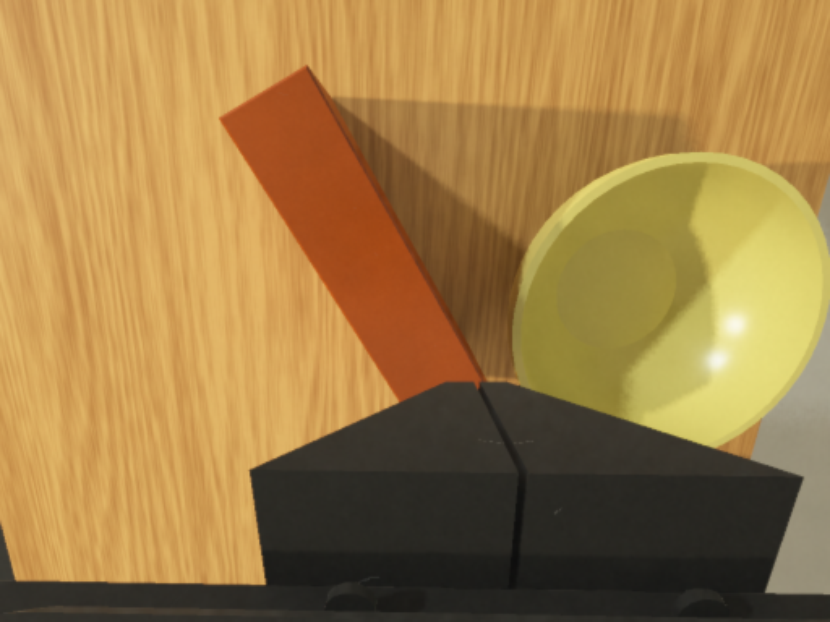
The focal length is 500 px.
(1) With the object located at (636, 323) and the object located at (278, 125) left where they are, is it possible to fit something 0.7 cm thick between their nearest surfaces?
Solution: Yes.
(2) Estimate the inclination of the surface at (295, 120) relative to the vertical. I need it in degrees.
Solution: 90
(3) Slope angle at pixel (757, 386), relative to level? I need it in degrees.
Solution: 81
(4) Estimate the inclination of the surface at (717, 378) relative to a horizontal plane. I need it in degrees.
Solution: 60
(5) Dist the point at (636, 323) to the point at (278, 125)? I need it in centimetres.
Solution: 21.4
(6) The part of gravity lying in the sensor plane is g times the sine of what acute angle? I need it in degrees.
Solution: 19
